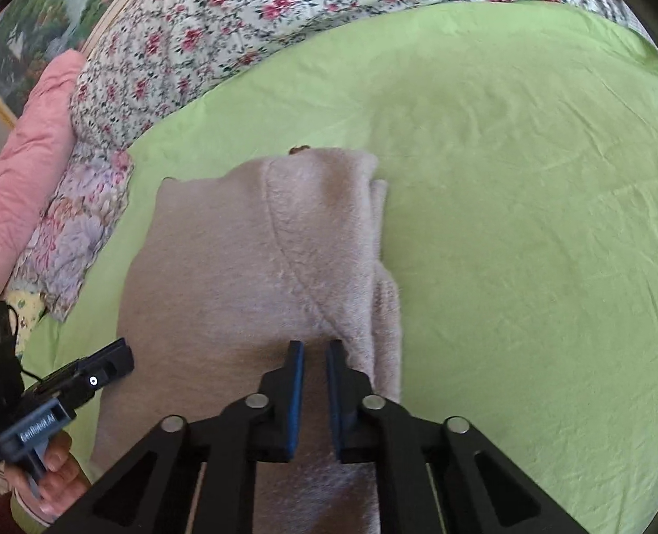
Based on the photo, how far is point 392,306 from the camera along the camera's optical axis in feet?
0.422

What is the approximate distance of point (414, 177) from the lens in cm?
18.0

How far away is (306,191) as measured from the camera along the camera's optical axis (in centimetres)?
16.8

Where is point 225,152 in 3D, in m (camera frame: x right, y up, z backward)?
(-0.150, 0.171, -0.360)

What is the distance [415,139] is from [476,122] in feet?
0.179

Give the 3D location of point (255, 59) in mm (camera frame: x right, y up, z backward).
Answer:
(-116, 347, -348)

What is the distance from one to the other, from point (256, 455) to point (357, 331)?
0.070 metres

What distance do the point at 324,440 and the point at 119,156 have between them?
2.470 feet

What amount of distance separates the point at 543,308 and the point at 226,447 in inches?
5.05

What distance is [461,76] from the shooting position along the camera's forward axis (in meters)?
0.208

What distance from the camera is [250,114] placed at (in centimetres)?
36.2

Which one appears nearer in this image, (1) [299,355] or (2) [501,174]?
(1) [299,355]

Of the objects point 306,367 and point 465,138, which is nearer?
point 306,367

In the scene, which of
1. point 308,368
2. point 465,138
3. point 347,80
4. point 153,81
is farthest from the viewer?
point 153,81

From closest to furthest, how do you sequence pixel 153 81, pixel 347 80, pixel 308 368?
pixel 308 368 → pixel 347 80 → pixel 153 81

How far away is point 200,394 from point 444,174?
19.9cm

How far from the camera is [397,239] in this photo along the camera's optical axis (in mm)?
159

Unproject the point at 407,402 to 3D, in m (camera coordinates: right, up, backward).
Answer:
(0.034, -0.057, -0.103)

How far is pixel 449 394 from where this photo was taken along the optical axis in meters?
0.096

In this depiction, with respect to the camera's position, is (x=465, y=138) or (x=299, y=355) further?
(x=465, y=138)

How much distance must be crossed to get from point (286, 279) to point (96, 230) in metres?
0.632

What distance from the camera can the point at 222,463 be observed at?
50 mm

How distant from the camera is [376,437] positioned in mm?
67
